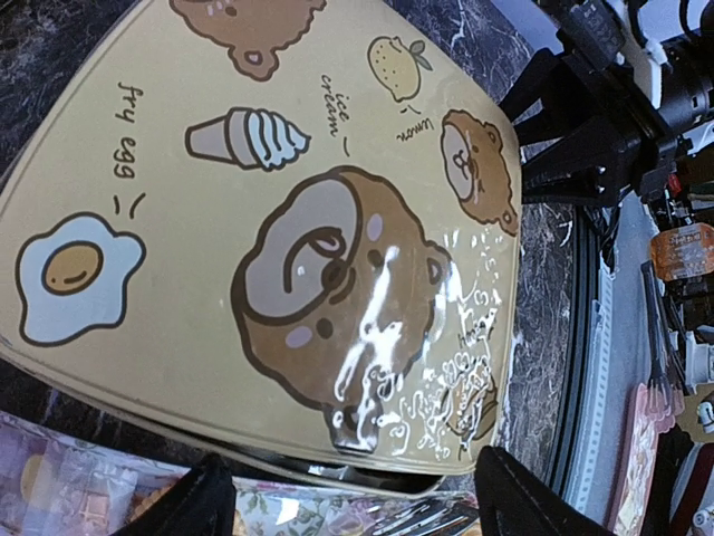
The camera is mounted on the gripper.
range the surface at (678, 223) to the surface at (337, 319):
397.2 centimetres
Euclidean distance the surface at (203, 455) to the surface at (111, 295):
9.2 centimetres
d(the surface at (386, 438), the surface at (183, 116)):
11.8 centimetres
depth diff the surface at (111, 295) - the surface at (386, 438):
-3.5 centimetres
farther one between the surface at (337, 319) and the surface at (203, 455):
the surface at (203, 455)
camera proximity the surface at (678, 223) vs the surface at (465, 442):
the surface at (465, 442)
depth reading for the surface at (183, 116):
9.9 centimetres
